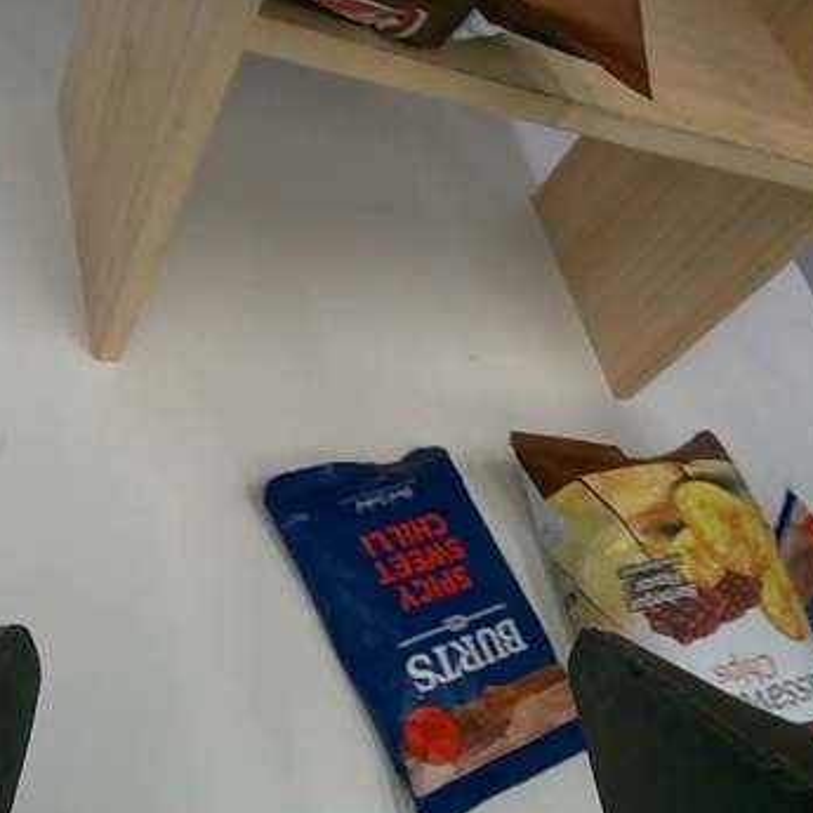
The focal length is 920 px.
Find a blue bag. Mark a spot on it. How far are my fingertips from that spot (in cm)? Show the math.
Where the fingertips would meet: pixel (309, 649), depth ≈ 14.9 cm
Blue bag: pixel (437, 632), depth ≈ 47.8 cm
Ahead = object depth − fingertip depth = 47.8 − 14.9 = 32.9 cm
Right of the fingertips ≈ 6.2 cm
Down from the fingertips ≈ 3.4 cm
Distance = √(ahead² + right² + down²) = √(32.9² + 6.2² + 3.4²) = 33.7 cm
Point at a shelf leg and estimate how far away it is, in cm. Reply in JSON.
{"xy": [163, 24], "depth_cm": 39.2}
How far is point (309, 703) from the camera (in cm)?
45.8
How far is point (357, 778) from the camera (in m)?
0.450
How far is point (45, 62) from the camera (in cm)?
59.6
